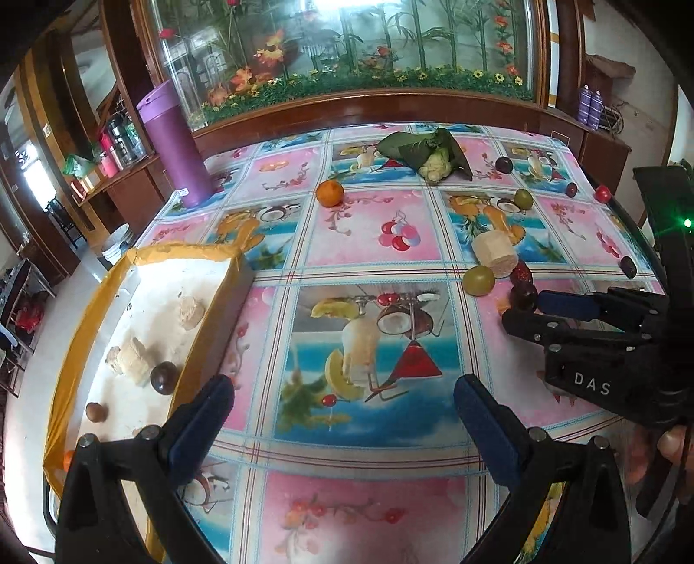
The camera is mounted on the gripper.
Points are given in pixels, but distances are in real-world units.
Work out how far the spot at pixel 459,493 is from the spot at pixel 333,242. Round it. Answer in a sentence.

It's about 0.23 m.

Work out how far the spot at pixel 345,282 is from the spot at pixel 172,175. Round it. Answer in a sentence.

It's about 0.35 m.

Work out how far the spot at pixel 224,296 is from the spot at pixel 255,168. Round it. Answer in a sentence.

It's about 0.31 m.

